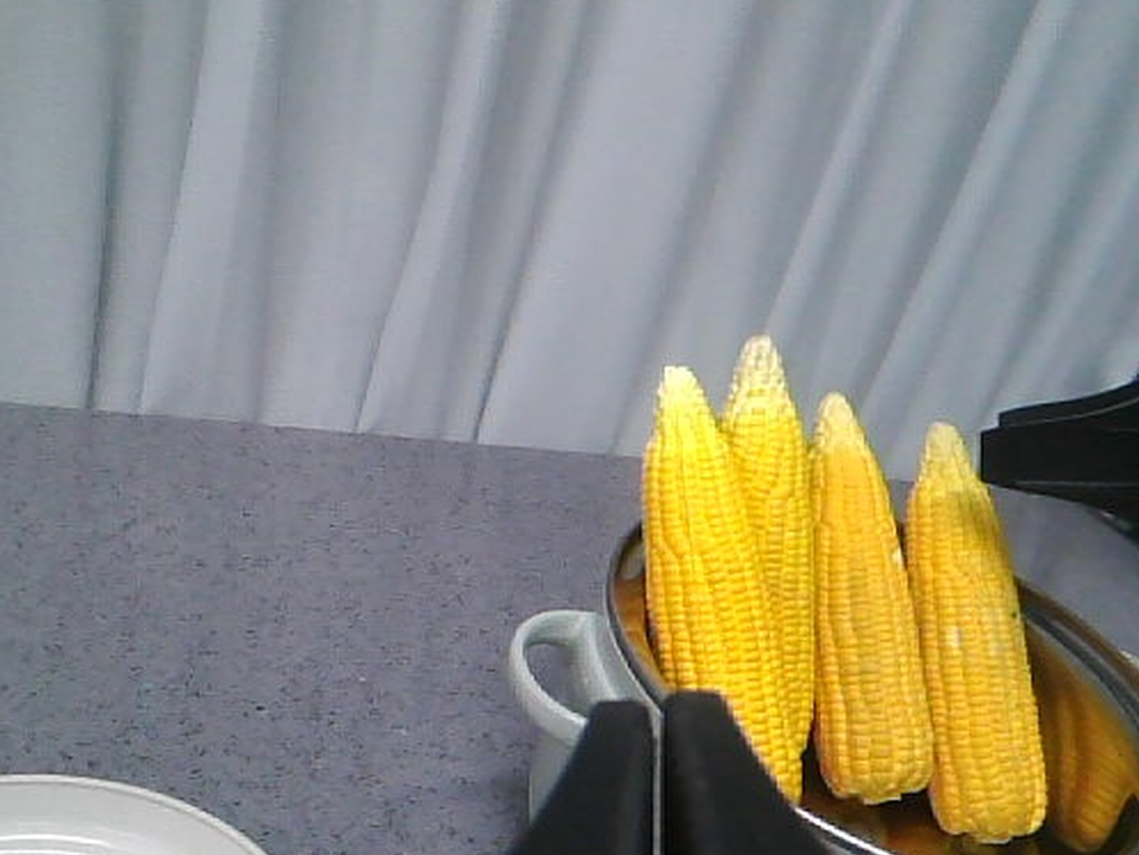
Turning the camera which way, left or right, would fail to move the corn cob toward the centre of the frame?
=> left
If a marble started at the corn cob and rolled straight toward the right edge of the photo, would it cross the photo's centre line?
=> no
